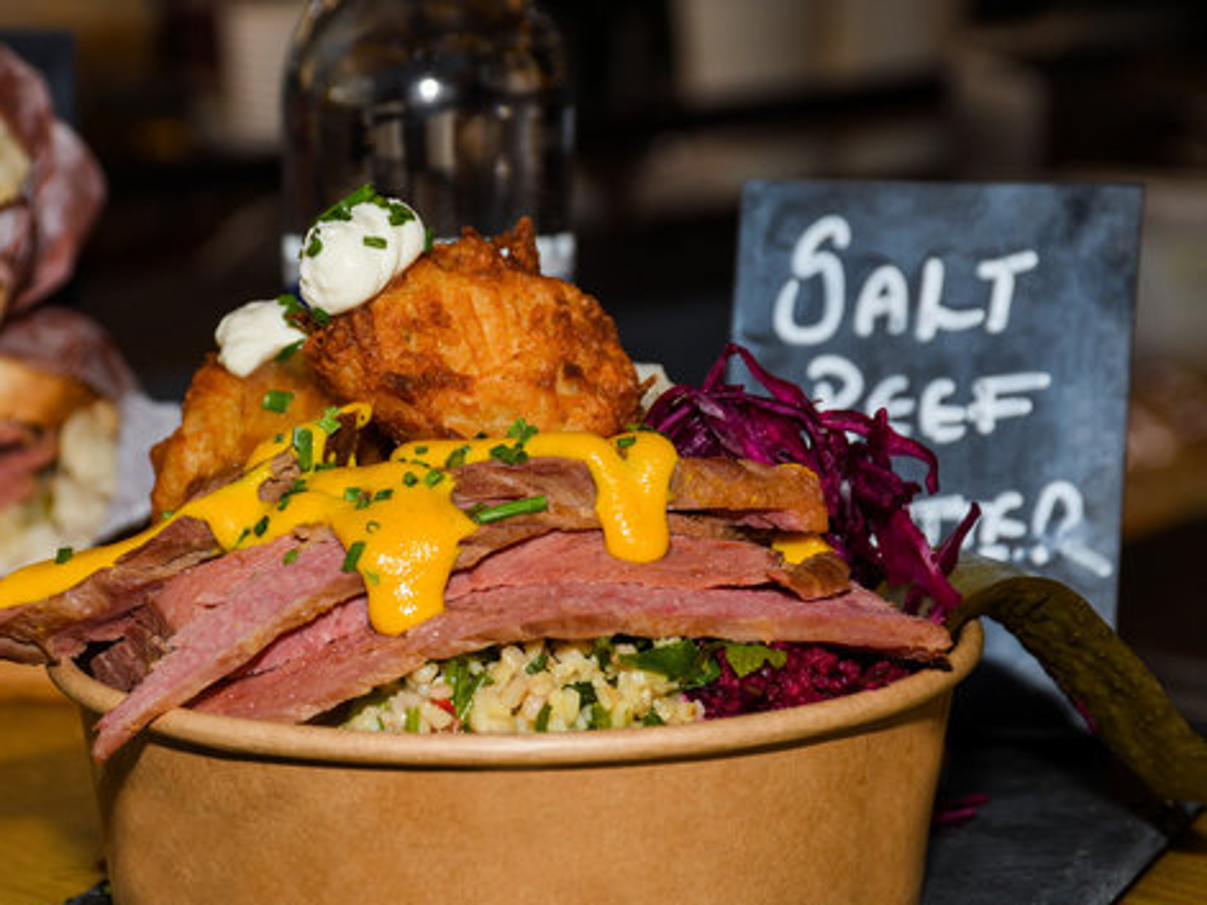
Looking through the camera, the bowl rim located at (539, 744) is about 38.6 centimetres away.
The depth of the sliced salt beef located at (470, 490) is 41.8 centimetres.
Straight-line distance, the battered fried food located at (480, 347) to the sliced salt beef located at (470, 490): 3.0 centimetres.
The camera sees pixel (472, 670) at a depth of 42.1 centimetres.
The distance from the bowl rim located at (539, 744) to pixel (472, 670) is 3.8 centimetres.
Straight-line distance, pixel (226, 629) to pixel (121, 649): 3.0 centimetres.
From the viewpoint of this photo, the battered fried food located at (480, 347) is 43.4 centimetres away.
